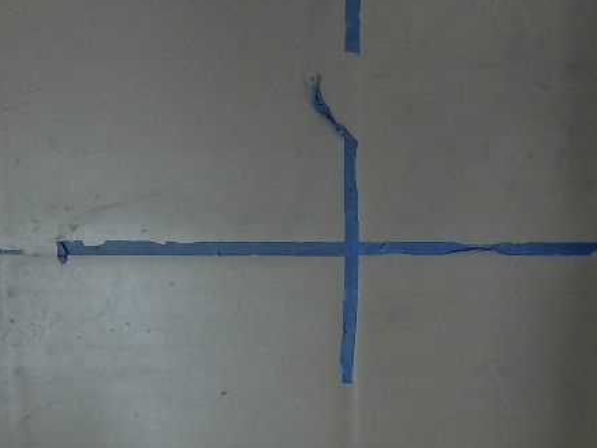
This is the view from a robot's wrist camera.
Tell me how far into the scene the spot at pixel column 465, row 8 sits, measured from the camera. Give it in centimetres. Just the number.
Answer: 42.4
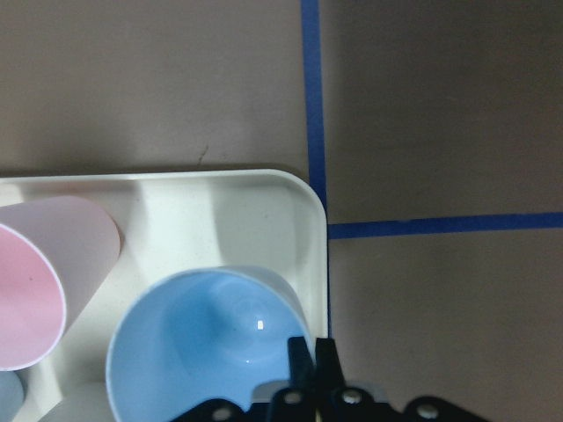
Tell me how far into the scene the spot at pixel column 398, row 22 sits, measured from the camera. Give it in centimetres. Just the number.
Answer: 21.1
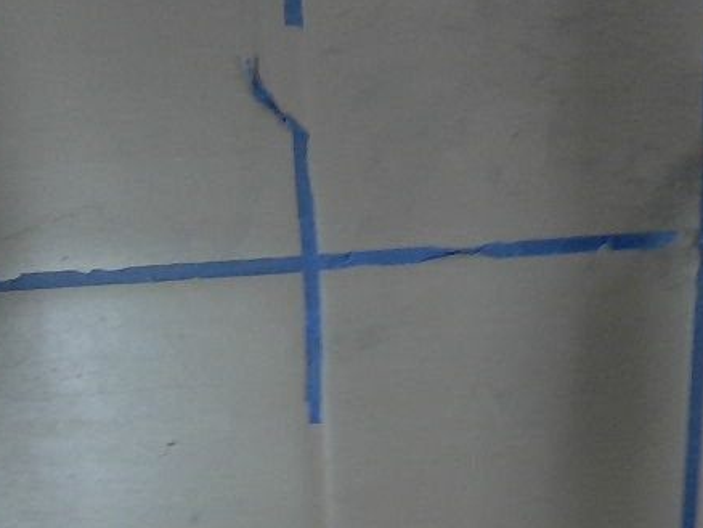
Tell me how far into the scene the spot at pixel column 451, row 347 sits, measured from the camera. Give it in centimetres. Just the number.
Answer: 46.0
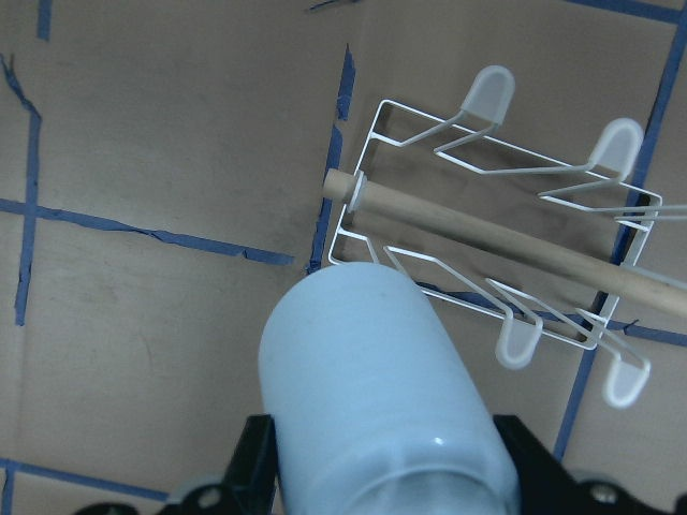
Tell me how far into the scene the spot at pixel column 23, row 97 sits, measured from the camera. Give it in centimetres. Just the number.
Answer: 44.6
